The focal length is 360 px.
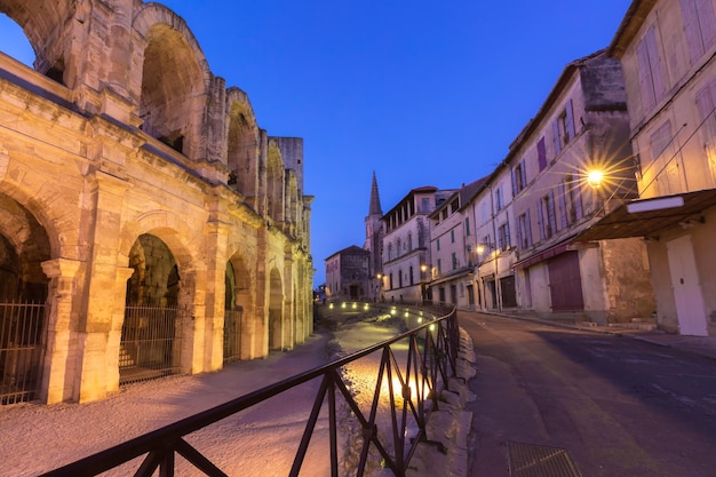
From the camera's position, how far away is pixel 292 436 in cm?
462

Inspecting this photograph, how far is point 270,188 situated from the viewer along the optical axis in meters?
16.9

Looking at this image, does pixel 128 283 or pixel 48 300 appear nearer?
pixel 48 300

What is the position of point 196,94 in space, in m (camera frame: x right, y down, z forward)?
(-4.76, -4.24, 10.70)

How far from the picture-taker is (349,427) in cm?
460

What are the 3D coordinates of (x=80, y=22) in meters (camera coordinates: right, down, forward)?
(-5.57, -4.34, 7.31)

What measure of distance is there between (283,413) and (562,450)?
3.89m

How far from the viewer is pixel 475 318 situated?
18984 millimetres

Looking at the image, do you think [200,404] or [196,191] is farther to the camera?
[196,191]

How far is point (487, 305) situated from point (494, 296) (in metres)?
1.12

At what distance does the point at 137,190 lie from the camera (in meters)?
7.93

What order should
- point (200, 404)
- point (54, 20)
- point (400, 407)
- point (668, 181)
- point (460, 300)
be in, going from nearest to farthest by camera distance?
point (400, 407) < point (200, 404) < point (54, 20) < point (668, 181) < point (460, 300)

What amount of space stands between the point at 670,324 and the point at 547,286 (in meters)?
7.28

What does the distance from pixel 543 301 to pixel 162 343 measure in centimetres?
1749

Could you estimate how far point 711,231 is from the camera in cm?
934

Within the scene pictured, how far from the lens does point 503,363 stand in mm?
8070

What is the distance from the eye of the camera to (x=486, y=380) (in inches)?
266

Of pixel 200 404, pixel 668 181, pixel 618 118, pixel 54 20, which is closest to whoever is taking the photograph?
pixel 200 404

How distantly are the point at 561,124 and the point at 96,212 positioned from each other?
18.7 metres

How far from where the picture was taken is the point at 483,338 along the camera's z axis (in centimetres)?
1177

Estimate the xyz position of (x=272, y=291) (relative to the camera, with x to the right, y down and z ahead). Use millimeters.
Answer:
(-3541, 2186, 15117)

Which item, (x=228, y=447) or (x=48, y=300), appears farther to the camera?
(x=48, y=300)

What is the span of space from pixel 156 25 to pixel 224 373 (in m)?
9.00
